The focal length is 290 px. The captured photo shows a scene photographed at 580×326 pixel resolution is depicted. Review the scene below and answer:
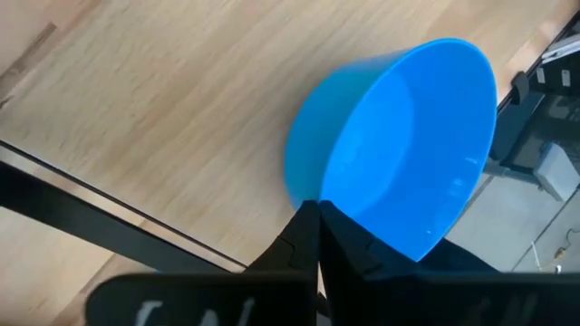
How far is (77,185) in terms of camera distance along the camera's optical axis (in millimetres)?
112

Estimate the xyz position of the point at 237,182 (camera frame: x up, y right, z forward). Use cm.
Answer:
(-0.8, -2.7, 14.6)

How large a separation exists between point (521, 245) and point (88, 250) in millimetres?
4060

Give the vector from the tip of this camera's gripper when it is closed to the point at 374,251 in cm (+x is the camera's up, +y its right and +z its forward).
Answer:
(-0.1, 0.9, -4.2)

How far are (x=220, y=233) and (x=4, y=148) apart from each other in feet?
0.296

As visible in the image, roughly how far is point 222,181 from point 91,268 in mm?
222

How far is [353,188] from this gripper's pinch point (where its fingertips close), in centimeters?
7.9

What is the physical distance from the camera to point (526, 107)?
3.807 feet

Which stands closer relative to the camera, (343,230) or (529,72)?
(343,230)

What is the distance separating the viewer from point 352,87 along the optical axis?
0.389 feet

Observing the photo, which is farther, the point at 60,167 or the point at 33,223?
the point at 33,223

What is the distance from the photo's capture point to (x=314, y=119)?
12.9 cm

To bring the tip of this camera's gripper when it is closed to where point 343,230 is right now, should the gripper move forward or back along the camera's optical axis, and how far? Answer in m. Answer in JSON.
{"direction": "back", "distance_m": 0.030}

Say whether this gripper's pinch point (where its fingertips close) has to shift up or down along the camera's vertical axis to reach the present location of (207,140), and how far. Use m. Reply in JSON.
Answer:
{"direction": "up", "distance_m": 0.030}

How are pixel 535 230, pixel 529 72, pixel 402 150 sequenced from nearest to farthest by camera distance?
pixel 402 150 < pixel 529 72 < pixel 535 230

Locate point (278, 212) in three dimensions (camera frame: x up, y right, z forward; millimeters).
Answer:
(-26, -8, 164)

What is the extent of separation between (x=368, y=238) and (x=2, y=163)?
0.317ft

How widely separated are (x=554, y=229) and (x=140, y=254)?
4.638m

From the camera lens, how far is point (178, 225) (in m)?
0.139

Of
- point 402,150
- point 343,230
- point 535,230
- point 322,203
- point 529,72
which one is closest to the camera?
point 343,230

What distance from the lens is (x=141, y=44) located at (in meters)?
0.106

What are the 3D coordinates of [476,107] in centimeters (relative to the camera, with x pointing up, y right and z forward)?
(3.1, 9.8, 15.5)

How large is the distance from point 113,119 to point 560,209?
4513 mm

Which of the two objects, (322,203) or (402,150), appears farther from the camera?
(402,150)

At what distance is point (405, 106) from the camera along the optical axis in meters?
0.173

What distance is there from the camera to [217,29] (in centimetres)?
11.6

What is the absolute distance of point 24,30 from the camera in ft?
0.637
